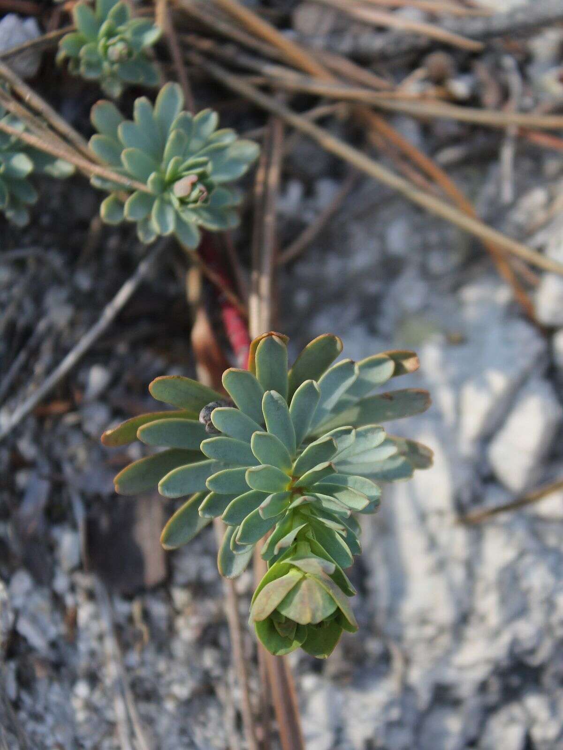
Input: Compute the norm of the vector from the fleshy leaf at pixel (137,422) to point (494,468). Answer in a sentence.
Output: The segment joining the fleshy leaf at pixel (137,422) and point (494,468) has a length of 0.085 m.
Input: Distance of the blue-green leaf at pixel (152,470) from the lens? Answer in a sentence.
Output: The blue-green leaf at pixel (152,470) sits 0.167 m from the camera.
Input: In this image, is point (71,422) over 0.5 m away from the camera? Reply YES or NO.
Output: NO
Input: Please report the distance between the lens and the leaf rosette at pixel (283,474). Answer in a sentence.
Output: The z-distance from the camera to the leaf rosette at pixel (283,474) is 0.154 m.
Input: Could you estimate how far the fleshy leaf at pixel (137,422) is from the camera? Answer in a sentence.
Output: The range from the camera to the fleshy leaf at pixel (137,422) is 0.163 m.
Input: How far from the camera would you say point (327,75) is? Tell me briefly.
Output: The range from the camera to point (327,75) is 0.216 m.
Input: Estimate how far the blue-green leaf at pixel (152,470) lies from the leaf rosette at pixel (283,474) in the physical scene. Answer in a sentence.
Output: A straight line from the leaf rosette at pixel (283,474) to the blue-green leaf at pixel (152,470) would be 0.026 m long.
